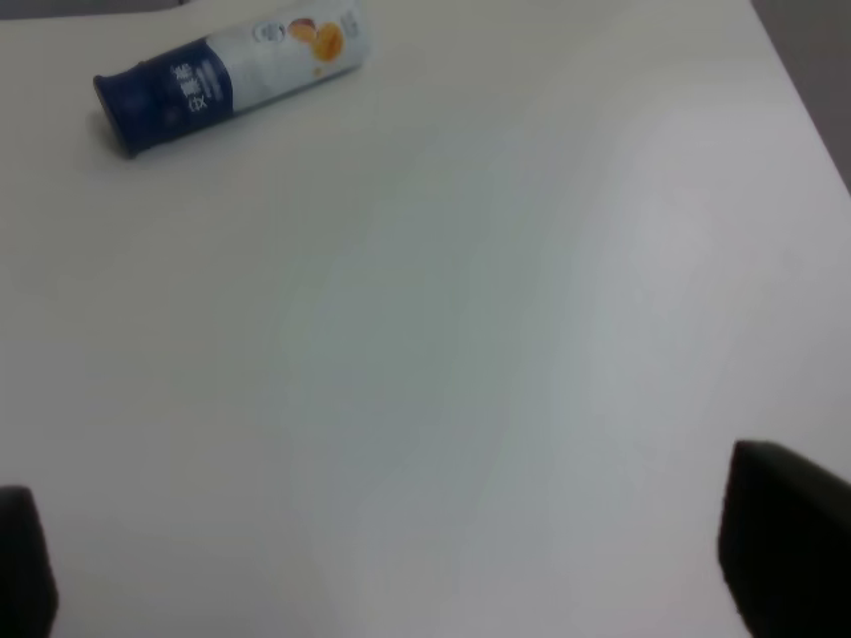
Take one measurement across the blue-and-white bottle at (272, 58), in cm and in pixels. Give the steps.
Actual span ≈ 17.2 cm
Edge pixels: (108, 119), (365, 24)
Apparent span = sqrt((365 - 108)^2 + (119 - 24)^2) = 274 px
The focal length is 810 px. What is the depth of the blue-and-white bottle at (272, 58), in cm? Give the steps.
Distance = focal length * actual span / apparent span = 810 * 17.2 / 274 = 50.8 cm
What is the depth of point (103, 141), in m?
0.523
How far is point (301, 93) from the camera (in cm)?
55.1
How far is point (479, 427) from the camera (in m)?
0.414
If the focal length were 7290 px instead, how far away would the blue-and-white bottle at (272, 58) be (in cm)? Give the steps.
Distance = focal length * actual span / apparent span = 7290 * 17.2 / 274 = 457.6 cm
